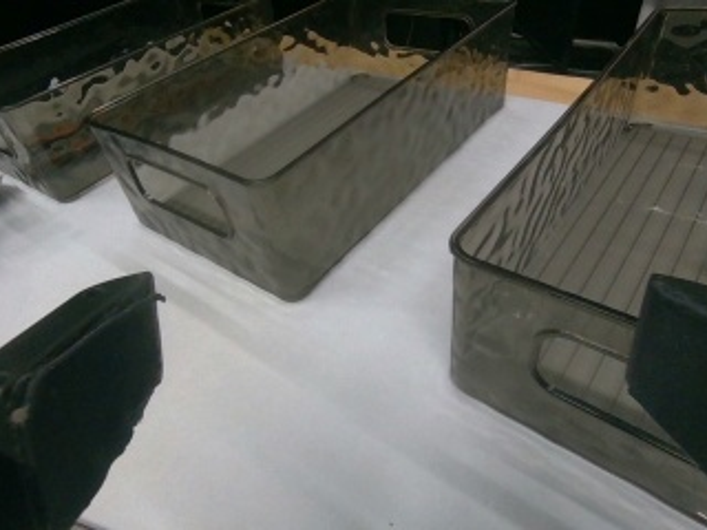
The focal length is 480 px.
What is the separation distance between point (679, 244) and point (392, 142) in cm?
15.8

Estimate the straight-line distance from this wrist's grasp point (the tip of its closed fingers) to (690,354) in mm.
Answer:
60

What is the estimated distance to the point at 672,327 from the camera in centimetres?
7.6

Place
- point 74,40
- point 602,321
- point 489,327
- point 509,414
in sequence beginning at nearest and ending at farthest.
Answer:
point 602,321, point 489,327, point 509,414, point 74,40

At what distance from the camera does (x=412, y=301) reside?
244mm

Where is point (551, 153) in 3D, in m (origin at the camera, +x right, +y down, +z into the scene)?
(0.084, -0.048, 0.207)

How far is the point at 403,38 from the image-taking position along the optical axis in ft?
1.338

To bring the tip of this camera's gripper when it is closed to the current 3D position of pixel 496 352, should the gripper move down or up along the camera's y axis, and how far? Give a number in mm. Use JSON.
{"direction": "down", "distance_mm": 24}

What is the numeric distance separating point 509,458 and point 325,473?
0.069m

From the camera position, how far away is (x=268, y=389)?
0.706ft

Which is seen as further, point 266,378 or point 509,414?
point 266,378

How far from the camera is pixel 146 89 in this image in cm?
29.9

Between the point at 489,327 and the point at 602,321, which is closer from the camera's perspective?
the point at 602,321

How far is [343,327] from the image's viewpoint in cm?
23.7

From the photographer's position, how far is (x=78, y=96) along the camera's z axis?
0.332 m

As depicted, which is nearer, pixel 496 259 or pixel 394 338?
pixel 496 259

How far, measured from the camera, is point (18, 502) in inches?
2.14

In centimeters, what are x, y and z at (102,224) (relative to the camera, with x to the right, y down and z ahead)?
(-17.3, -2.8, 32.6)

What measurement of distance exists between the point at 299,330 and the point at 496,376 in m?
0.100

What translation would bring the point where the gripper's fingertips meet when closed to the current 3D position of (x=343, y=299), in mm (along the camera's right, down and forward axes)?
(-12, 11, 138)

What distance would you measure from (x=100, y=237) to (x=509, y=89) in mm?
346

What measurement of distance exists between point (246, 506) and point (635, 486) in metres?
0.138

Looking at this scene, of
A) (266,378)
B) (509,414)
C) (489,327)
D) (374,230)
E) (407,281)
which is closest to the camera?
(489,327)

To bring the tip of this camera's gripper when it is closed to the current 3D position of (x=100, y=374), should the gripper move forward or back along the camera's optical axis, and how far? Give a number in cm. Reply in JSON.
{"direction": "back", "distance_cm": 4.7}

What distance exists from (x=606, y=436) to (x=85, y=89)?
37.2cm

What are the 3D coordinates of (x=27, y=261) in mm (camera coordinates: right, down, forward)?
(-212, -2, 306)

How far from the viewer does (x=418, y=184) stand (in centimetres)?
31.2
